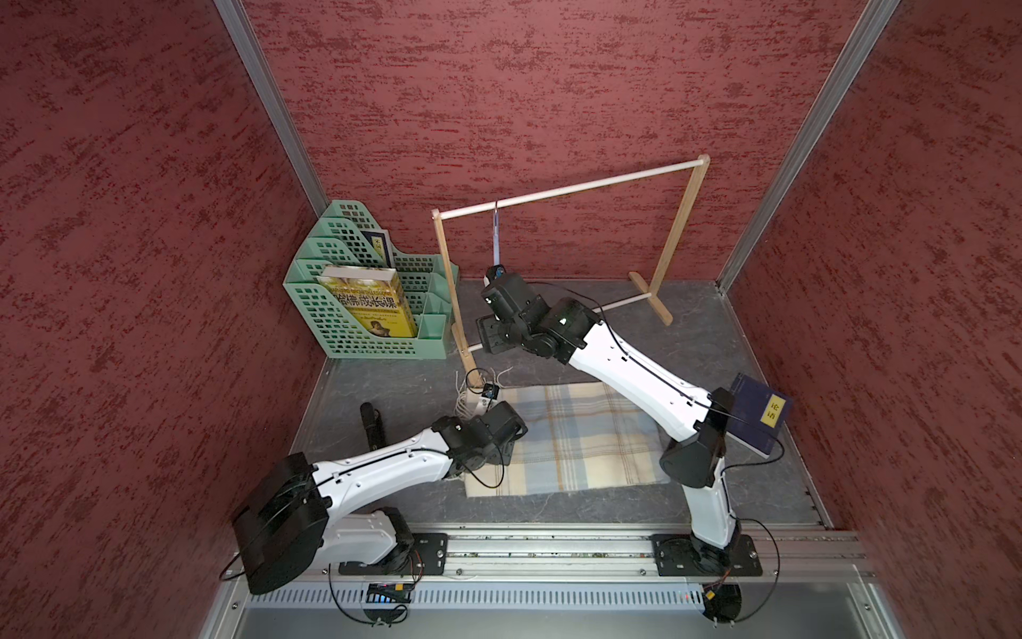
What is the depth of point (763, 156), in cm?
95.1
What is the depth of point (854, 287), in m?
0.785
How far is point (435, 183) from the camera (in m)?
1.007
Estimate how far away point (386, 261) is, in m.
1.142
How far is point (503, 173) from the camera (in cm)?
98.0
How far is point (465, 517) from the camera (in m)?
0.800
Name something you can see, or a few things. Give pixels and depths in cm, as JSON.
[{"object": "dark book in organizer", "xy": [379, 240], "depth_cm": 110.4}, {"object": "wooden clothes rack", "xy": [655, 296], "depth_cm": 117.9}, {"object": "aluminium base rail", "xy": [477, 556], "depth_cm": 76.9}, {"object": "green plastic file organizer", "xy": [357, 296], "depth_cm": 89.6}]
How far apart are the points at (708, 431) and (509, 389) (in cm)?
57.0
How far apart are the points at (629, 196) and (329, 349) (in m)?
0.896
